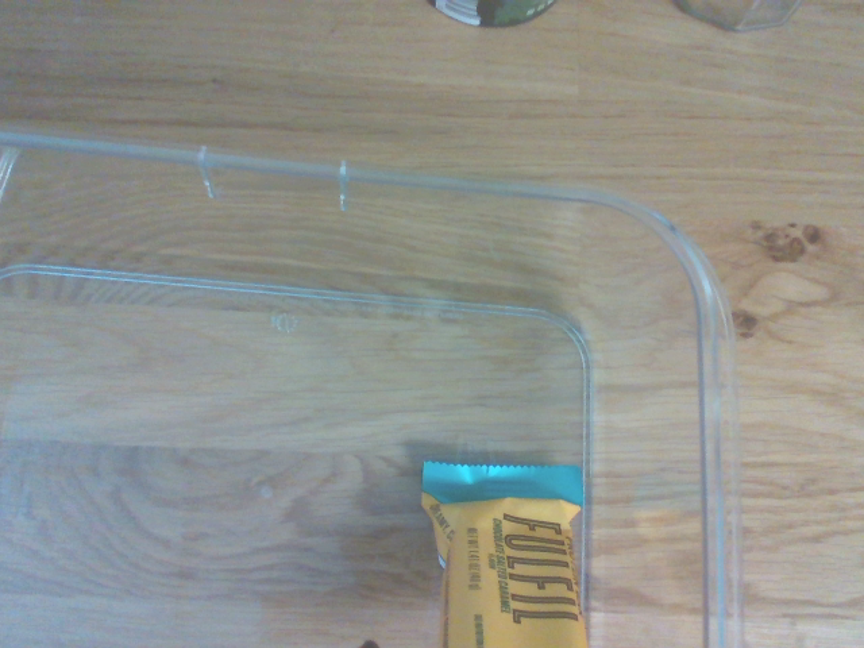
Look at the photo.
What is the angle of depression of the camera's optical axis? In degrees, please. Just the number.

75

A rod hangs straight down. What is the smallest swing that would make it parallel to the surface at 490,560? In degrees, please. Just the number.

37

